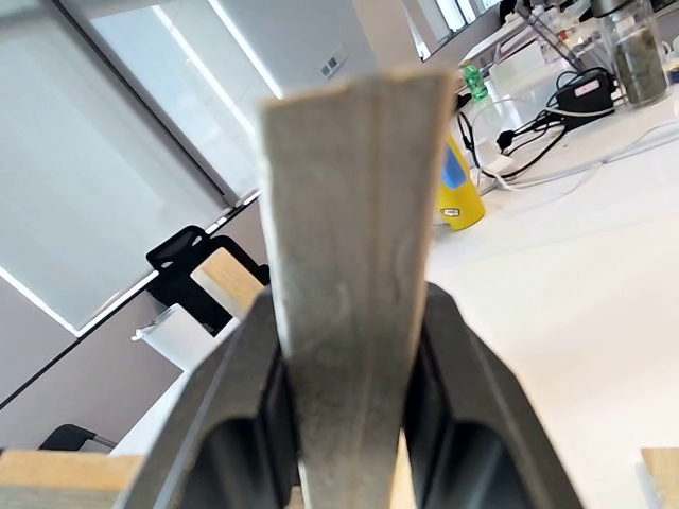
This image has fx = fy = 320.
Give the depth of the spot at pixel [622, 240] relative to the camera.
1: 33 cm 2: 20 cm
1
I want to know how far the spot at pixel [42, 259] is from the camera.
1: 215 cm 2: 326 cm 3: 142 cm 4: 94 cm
3
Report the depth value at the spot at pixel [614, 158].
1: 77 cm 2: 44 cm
2
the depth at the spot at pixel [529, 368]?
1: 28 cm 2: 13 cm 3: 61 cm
1
